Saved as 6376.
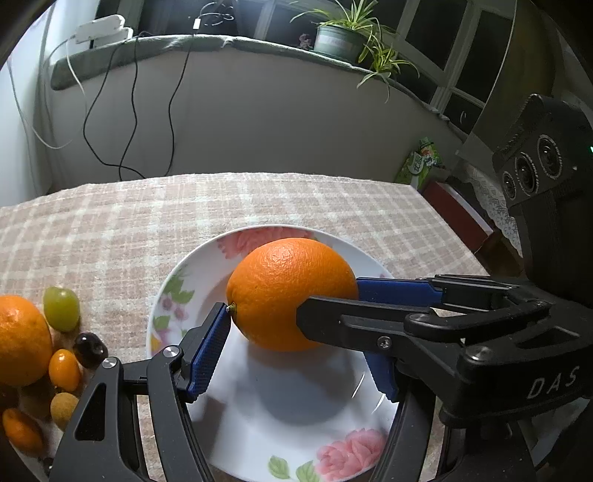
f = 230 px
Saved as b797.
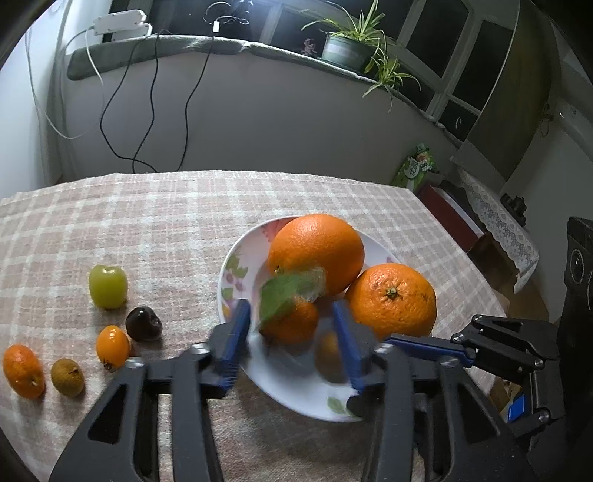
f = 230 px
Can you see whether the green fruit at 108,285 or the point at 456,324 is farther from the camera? The point at 456,324.
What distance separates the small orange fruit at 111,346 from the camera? About 3.8 inches.
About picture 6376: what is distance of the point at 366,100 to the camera About 21.1 inches.
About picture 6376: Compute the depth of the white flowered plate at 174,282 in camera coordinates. About 4.8 inches.
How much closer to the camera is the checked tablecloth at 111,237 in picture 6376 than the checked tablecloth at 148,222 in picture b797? 1.2 inches.
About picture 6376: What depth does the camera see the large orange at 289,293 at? About 3.9 inches.
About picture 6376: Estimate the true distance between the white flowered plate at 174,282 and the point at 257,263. About 2.3 inches.
